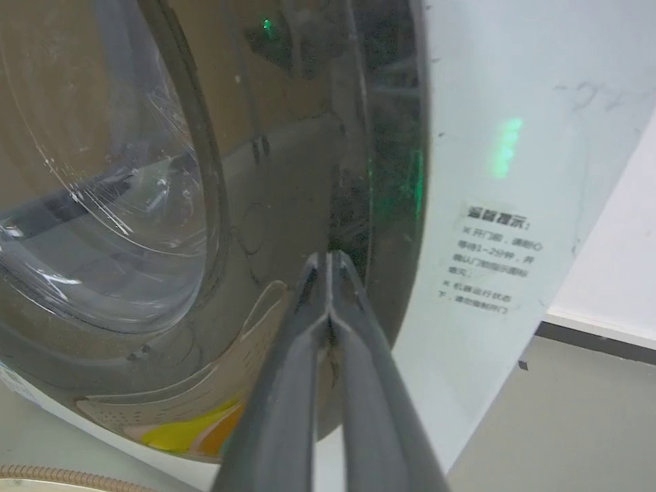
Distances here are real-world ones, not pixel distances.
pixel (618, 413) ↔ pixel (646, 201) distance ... 393 millimetres.
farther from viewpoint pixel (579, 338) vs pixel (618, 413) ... Pixel (579, 338).
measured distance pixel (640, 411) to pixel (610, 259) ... 298 millimetres.
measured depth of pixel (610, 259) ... 619 millimetres.
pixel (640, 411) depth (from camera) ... 617 millimetres.
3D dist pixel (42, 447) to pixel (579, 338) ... 1003 millimetres.
